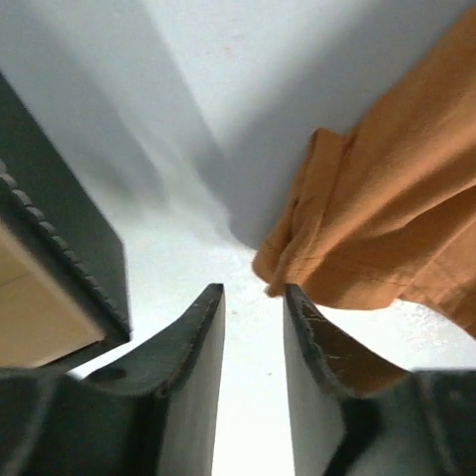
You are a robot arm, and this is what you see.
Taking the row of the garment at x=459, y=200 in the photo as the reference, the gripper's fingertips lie below it.
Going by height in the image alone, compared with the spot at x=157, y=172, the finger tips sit lower.
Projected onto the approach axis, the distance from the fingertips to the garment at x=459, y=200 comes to 3.8 centimeters.
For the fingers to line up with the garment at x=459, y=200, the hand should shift 8.2 centimeters to the right.
